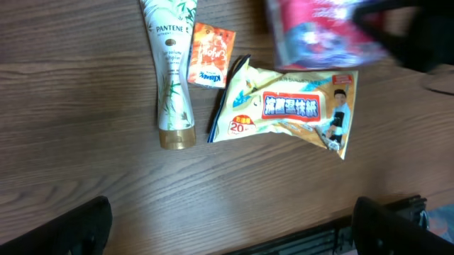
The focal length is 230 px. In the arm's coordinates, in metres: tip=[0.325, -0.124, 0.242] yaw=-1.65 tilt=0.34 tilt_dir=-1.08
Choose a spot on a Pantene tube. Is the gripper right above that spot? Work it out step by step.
Pantene tube: pixel (169, 15)
Spot straight below the gripper: (180, 112)
Gap right in the picture: about -0.007 m
Gap up in the picture: about 0.110 m
Picture right, in the arm's axes = (cos(yaw), sin(yaw)) = (cos(-1.65), sin(-1.65)) = (-0.079, -0.997)
Picture up, in the arm's axes = (-sin(yaw), cos(yaw)) = (0.997, -0.079)
Move = gap right * picture right + gap up * picture up = -0.007 * (-0.079, -0.997) + 0.110 * (0.997, -0.079) = (0.110, -0.002) m
New position = tip + move = (0.325, -0.124) + (0.110, -0.002) = (0.435, -0.126) m
Distance to move = sqrt(0.110^2 + (-0.002)^2) = 0.110 m
Lined up (within 0.02 m)? 0.110 >= 0.02, so no
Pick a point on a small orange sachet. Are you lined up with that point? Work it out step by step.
Small orange sachet: pixel (213, 38)
Spot straight below the gripper: (180, 112)
Gap right in the picture: about 0.047 m
Gap up in the picture: about 0.088 m
Picture right, in the arm's axes = (cos(yaw), sin(yaw)) = (cos(-1.65), sin(-1.65)) = (-0.079, -0.997)
Picture up, in the arm's axes = (-sin(yaw), cos(yaw)) = (0.997, -0.079)
Move = gap right * picture right + gap up * picture up = 0.047 * (-0.079, -0.997) + 0.088 * (0.997, -0.079) = (0.084, -0.054) m
New position = tip + move = (0.325, -0.124) + (0.084, -0.054) = (0.409, -0.178) m
Distance to move = sqrt(0.084^2 + (-0.054)^2) = 0.100 m
Lined up (within 0.02 m)? 0.100 >= 0.02, so no
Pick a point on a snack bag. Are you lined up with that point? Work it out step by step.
Snack bag: pixel (295, 103)
Spot straight below the gripper: (180, 112)
Gap right in the picture: about 0.163 m
Gap up in the picture: about 0.003 m
Picture right, in the arm's axes = (cos(yaw), sin(yaw)) = (cos(-1.65), sin(-1.65)) = (-0.079, -0.997)
Picture up, in the arm's axes = (-sin(yaw), cos(yaw)) = (0.997, -0.079)
Move = gap right * picture right + gap up * picture up = 0.163 * (-0.079, -0.997) + 0.003 * (0.997, -0.079) = (-0.010, -0.163) m
New position = tip + move = (0.325, -0.124) + (-0.010, -0.163) = (0.315, -0.287) m
Distance to move = sqrt((-0.010)^2 + (-0.163)^2) = 0.163 m
Lined up (within 0.02 m)? 0.163 >= 0.02, so no
